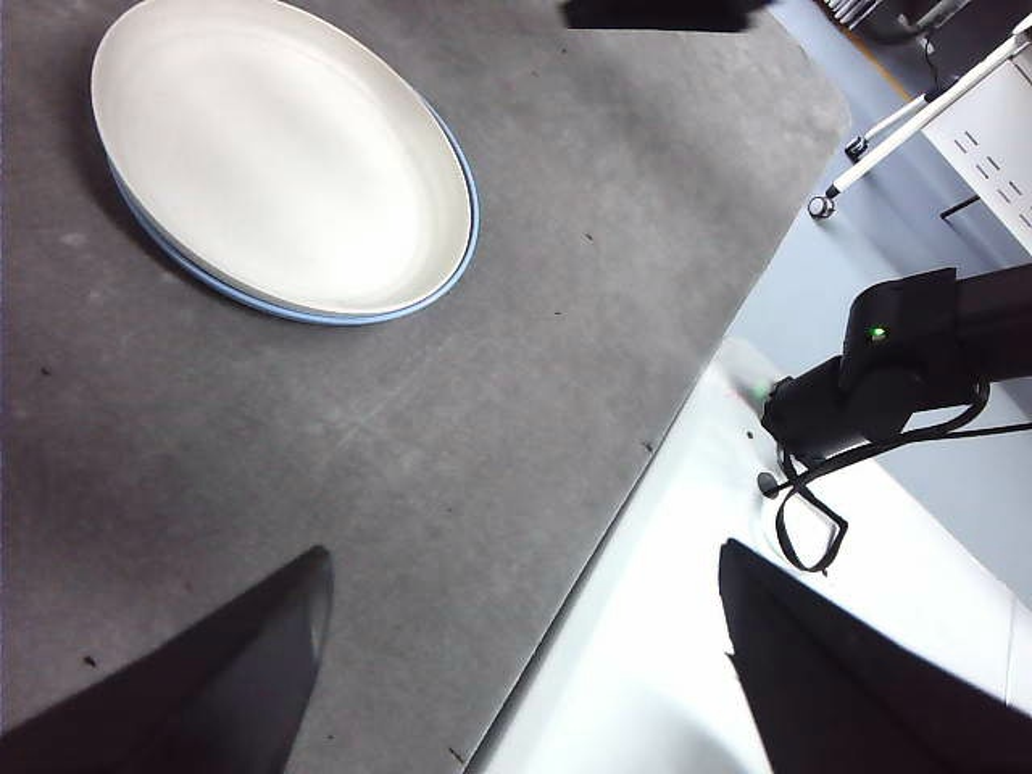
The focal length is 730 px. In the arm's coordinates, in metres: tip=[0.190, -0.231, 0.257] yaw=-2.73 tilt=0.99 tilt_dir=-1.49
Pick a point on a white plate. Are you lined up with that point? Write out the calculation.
White plate: at (284, 162)
Where the gripper would land if lowered straight down: (277, 733)
Offset right in the image ~ -0.050 m
Offset up in the image ~ 0.289 m
Image right, in the arm's axes = (cos(yaw), sin(yaw)) = (cos(-2.73), sin(-2.73)) = (-0.916, -0.400)
Image up, in the arm's axes = (-sin(yaw), cos(yaw)) = (0.400, -0.916)
Move = offset right * image right + offset up * image up = -0.050 * (-0.916, -0.400) + 0.289 * (0.400, -0.916) = (0.161, -0.245) m
New position = tip + move = (0.190, -0.231) + (0.161, -0.245) = (0.351, -0.476) m
Distance to move = sqrt(0.161**2 + (-0.245)**2) = 0.293 m
Lined up (within 0.02 m)? 0.293 >= 0.02, so no
